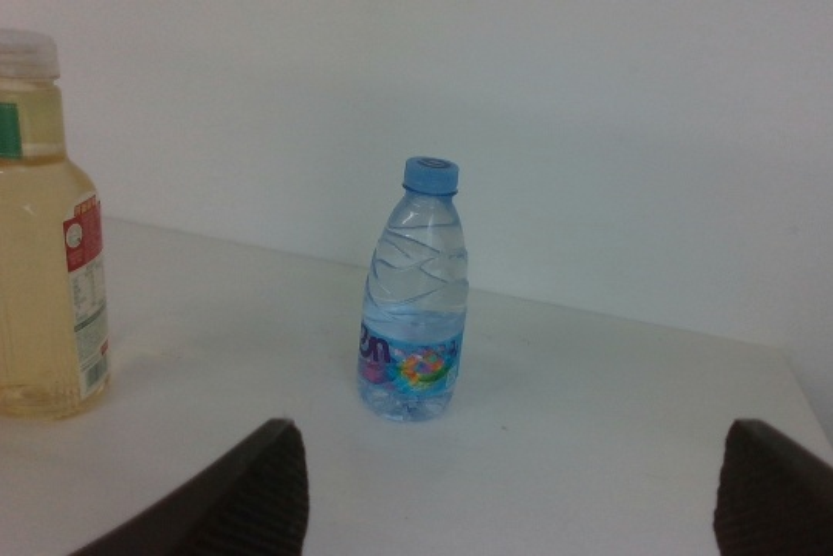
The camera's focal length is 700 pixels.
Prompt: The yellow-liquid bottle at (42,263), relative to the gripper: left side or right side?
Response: Left

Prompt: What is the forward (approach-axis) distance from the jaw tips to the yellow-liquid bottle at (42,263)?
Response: 24.5 centimetres

